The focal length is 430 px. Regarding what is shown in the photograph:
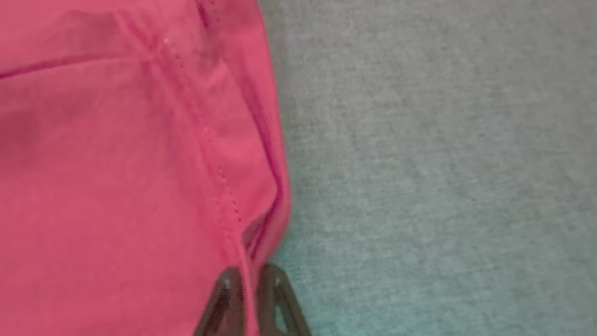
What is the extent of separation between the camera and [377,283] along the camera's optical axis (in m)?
0.105

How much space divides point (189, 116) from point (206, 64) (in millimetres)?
15

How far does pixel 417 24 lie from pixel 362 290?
94 millimetres

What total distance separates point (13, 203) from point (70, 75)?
36mm

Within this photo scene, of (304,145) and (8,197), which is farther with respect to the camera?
(304,145)

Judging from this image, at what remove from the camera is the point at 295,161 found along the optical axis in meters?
0.118

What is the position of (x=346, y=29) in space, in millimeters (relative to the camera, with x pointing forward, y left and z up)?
(147, -15, 43)

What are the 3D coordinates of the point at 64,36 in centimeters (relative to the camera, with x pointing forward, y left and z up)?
(11.4, 6.2, 3.5)

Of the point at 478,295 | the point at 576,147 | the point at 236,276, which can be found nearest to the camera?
the point at 236,276

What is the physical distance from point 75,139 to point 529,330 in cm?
12.2

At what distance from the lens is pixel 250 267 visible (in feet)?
0.302

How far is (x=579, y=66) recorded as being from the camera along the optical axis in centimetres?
15.7

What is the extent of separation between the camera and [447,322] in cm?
10.3

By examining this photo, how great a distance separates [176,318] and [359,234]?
0.050 m

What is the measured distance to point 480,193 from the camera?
0.123 metres

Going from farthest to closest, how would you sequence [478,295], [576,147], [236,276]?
1. [576,147]
2. [478,295]
3. [236,276]

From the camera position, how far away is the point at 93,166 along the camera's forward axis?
10.1 cm

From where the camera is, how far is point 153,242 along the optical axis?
9.5 centimetres

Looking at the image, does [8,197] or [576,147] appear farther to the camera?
[576,147]

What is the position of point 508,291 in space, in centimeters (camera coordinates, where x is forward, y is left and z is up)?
(11.0, -5.3, -3.1)

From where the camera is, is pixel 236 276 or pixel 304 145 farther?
pixel 304 145

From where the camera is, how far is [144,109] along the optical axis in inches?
4.27

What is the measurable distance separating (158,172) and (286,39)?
6.3 cm
